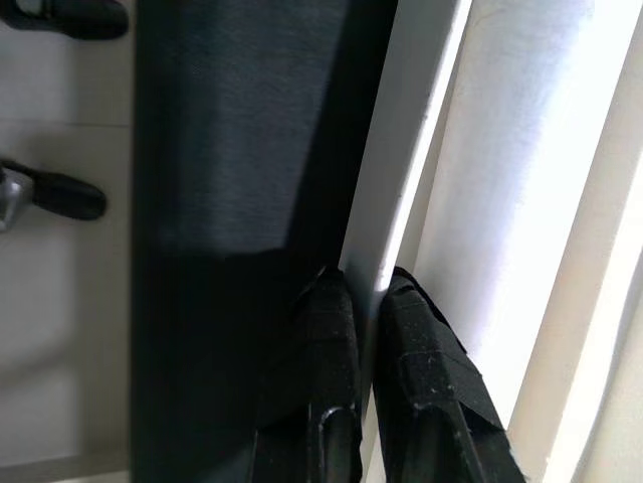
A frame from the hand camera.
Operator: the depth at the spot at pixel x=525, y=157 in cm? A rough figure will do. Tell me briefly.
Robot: It's 9 centimetres away.
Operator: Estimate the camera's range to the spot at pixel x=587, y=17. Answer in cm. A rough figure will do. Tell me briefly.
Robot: Its depth is about 9 centimetres.
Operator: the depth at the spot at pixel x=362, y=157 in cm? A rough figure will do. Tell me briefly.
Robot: 10 centimetres.
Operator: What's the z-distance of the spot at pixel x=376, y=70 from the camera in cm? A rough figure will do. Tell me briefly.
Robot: Its depth is about 10 centimetres.
